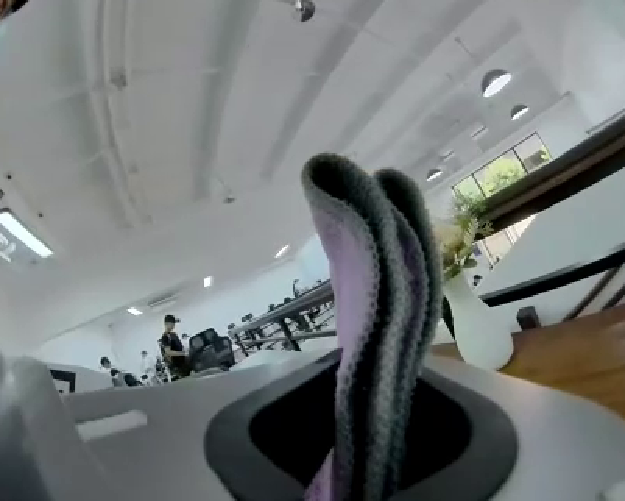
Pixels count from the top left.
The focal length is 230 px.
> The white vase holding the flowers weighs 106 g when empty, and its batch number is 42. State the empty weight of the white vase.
106 g
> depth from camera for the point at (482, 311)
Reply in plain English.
The camera depth at the point at (482, 311) is 1.2 ft.
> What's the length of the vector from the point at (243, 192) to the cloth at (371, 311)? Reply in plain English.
From the point at (243, 192) to the cloth at (371, 311) it is 18.5 ft.
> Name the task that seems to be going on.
Handling a folded cloth
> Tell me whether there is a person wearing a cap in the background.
Yes, a person in a dark cap is standing in the background.
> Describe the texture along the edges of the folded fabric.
The edges look fuzzy and looped, like stitched towelling.
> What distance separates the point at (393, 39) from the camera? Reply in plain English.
The photo places the point at (393, 39) at a depth of 9.2 ft.
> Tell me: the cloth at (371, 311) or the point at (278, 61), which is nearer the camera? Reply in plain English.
From the camera's viewpoint, the closer of the cloth at (371, 311) and the point at (278, 61) is the cloth at (371, 311).
